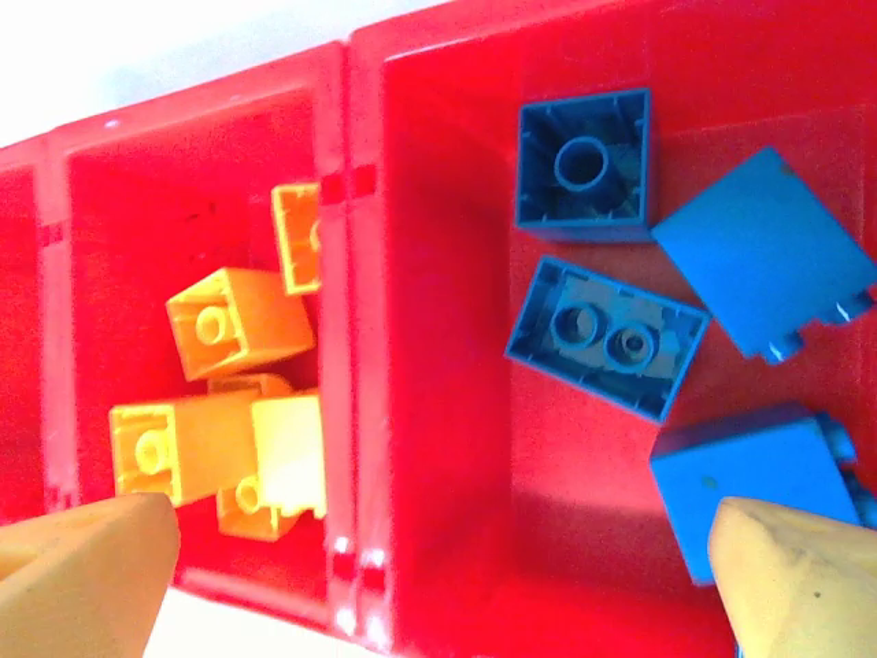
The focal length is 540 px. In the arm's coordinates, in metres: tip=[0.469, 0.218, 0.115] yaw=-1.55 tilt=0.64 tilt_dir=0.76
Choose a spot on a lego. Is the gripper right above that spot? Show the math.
Lego: at (620, 342)
Where the gripper would land: (568, 429)
Offset right in the image ≈ 0.020 m
Offset up in the image ≈ 0.030 m
Image right, in the arm's axes = (cos(yaw), sin(yaw)) = (cos(-1.55), sin(-1.55)) = (0.021, -1.000)
Image up, in the arm's axes = (-sin(yaw), cos(yaw)) = (1.000, 0.021)
Move = offset right × image right + offset up × image up = 0.020 × (0.021, -1.000) + 0.030 × (1.000, 0.021) = (0.030, -0.019) m
Goal = tip + move = (0.469, 0.218) + (0.030, -0.019) = (0.499, 0.199) m
Distance to move = √(0.030² + (-0.019)²) = 0.036 m
Lined up (within 0.02 m)? 0.036 ≥ 0.02, so no
